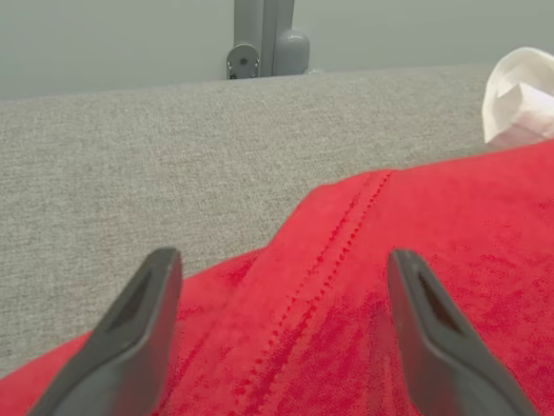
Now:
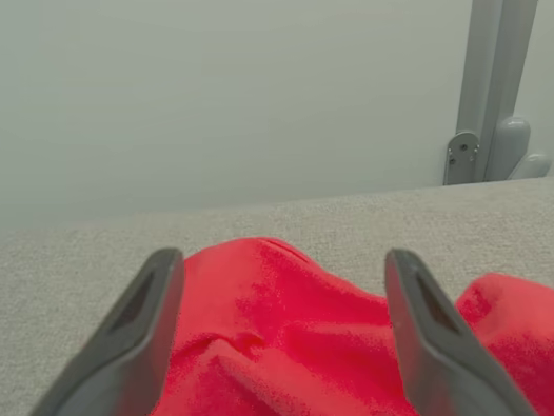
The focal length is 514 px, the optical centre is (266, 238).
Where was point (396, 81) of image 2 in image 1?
out of view
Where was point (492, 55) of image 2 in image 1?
out of view
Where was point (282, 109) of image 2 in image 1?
[31, 7]
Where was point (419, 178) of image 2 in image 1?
[201, 95]
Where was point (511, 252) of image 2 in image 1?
[223, 142]
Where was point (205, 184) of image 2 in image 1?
out of view
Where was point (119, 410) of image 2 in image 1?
on the gripper
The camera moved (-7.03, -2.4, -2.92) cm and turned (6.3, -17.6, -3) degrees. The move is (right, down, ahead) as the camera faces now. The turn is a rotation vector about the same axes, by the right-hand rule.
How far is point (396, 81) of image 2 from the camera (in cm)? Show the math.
In image 1: out of view, so can't triangulate
Estimated depth ≈ 54.2 cm
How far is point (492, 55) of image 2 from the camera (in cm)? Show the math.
In image 1: out of view, so can't triangulate
Estimated depth ≈ 52.9 cm
